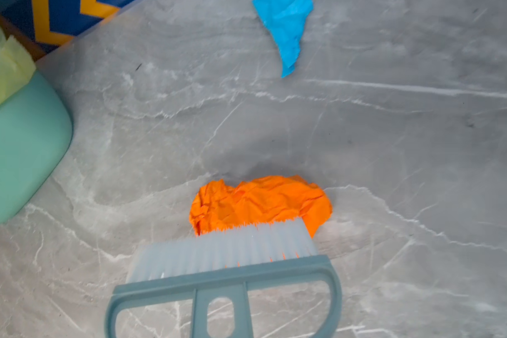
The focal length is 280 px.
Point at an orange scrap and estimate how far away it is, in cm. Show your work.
Location: (269, 200)
Opposite edges: (191, 205), (331, 206)
Size in pixels = √((331 − 191)² + (206 − 205)²) = 140 px
Physical size ≈ 12.3 cm
Distance = focal length × physical size / size in pixels = 280 × 12.3 / 140 = 24.6 cm
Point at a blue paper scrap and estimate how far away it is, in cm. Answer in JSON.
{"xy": [283, 7], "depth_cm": 29.0}
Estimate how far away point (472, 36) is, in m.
0.232
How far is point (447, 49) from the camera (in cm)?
23.6
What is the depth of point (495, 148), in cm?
21.2
